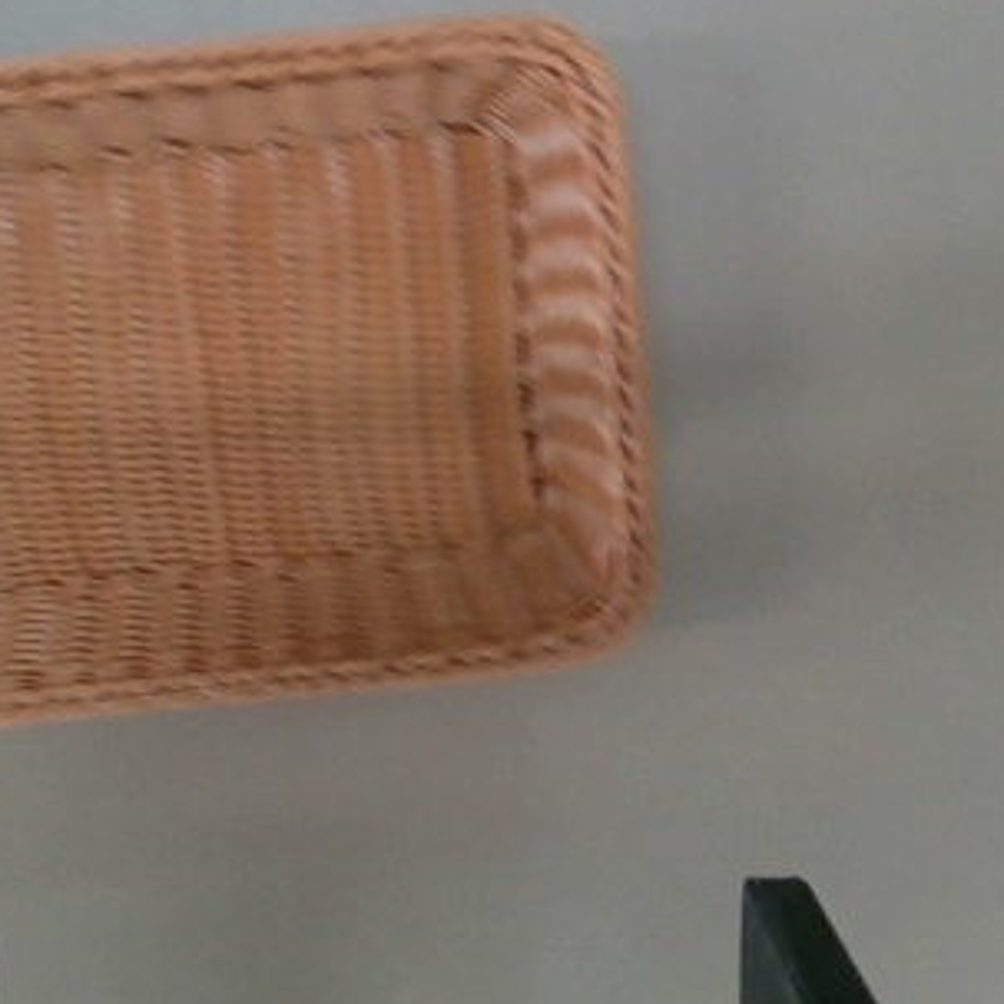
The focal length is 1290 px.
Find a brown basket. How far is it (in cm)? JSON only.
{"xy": [140, 77], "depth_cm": 44.2}
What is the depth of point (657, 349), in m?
0.533
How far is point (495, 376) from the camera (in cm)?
52.8
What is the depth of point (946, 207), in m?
0.527
